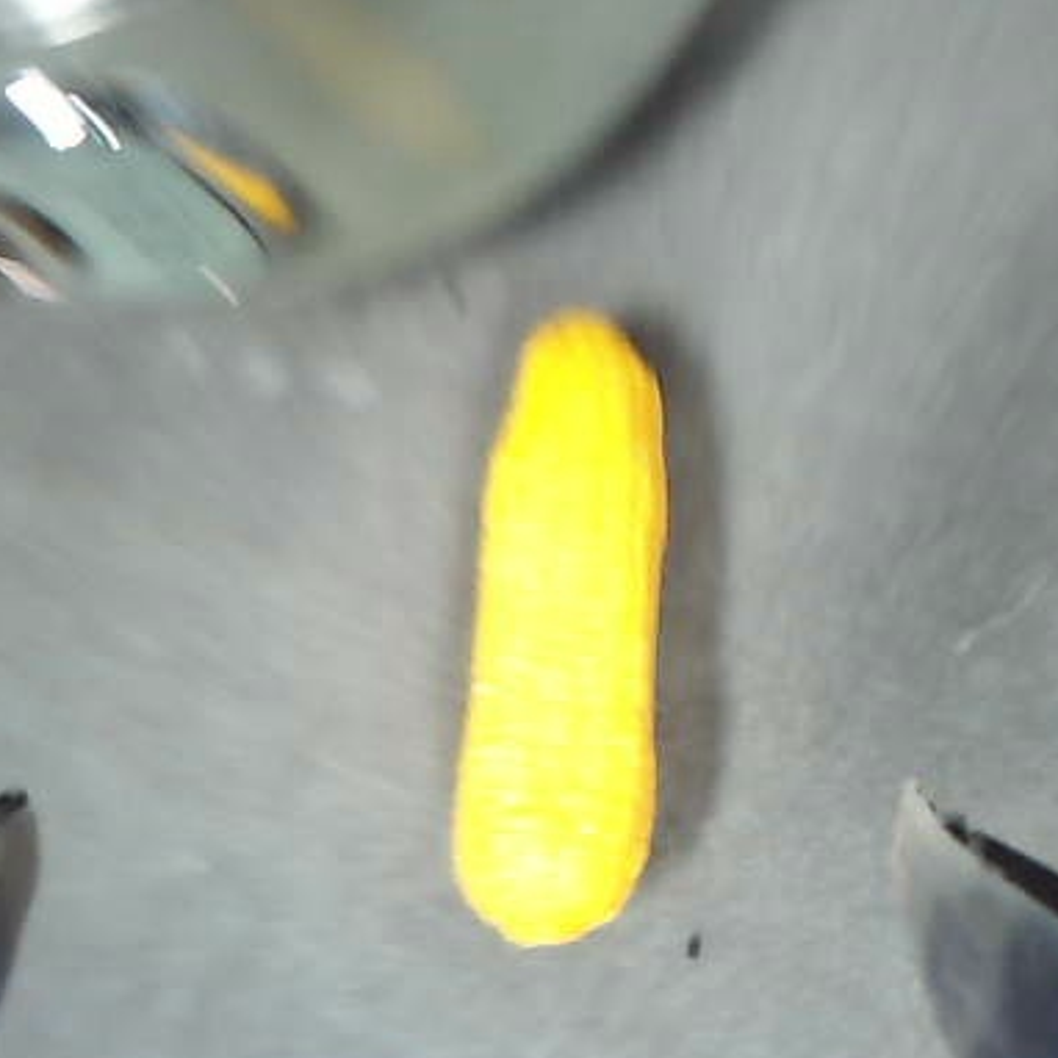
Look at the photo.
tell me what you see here a long, bright yellow object, maybe a carrot or corn cob, lies on a grey surface near a shiny rounded object, with gripper tips at the lower edges.
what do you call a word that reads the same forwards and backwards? it's called a palindrome.
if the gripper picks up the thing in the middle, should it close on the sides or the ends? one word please sides
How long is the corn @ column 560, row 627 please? roughly 0.140 m
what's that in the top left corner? a shiny, rounded, reflective object
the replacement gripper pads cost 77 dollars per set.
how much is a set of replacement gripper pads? a set costs 77 dollars.
